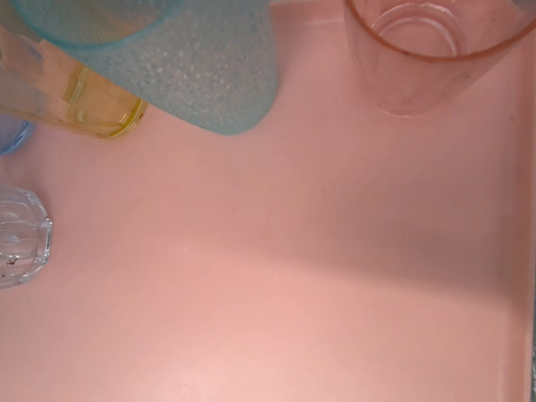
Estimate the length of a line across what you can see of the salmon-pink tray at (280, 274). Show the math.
True size ≈ 29.2 cm
Opposite edges: (51, 251), (534, 272)
Size in the image = √((534 − 51)² + (272 − 251)²) = 483 px
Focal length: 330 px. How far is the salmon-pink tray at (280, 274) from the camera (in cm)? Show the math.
Distance = focal length × true size / size in the image = 330 × 29.2 / 483 = 20.0 cm
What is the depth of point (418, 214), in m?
0.181
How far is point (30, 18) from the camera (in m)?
0.098
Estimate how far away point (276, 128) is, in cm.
20.0
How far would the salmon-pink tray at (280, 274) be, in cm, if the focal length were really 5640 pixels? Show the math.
Distance = focal length × true size / size in the image = 5640 × 29.2 / 483 = 341.0 cm
